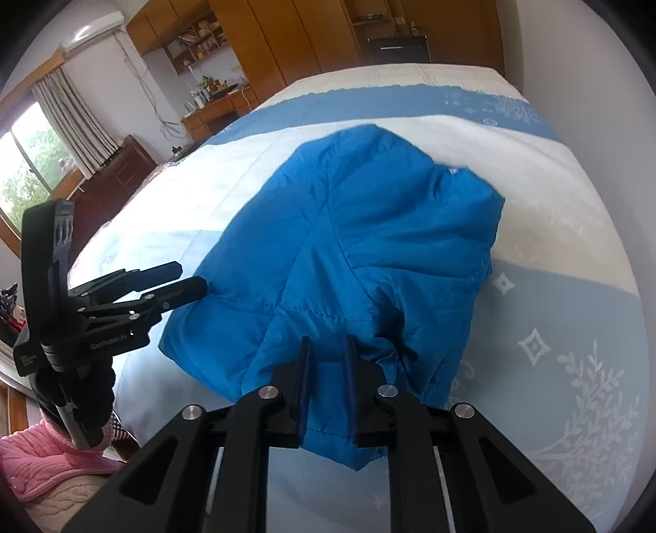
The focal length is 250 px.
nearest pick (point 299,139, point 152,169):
point 299,139
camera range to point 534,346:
0.16 m
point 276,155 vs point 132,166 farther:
point 132,166
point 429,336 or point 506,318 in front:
point 429,336
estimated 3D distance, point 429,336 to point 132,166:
2.91 m
